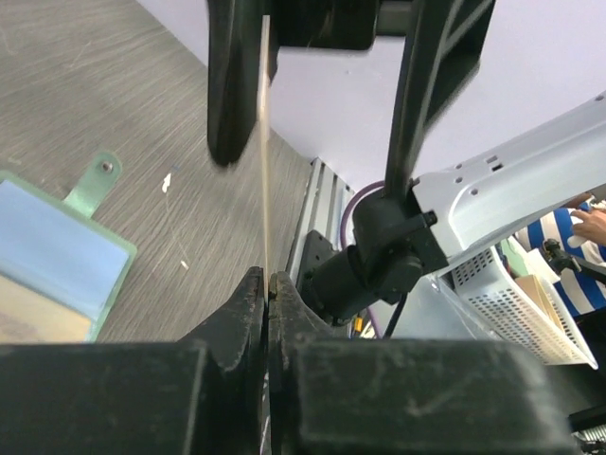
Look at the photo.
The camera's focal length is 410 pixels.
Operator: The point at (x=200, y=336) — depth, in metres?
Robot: About 0.083 metres
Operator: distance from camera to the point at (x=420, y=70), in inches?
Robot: About 4.2 inches
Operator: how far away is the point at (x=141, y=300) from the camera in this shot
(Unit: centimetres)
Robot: About 28.4 centimetres
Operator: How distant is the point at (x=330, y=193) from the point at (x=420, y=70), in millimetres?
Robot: About 542 millimetres
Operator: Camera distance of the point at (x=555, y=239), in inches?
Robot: About 54.4 inches
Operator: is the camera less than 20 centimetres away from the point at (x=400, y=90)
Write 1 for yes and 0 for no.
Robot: 1
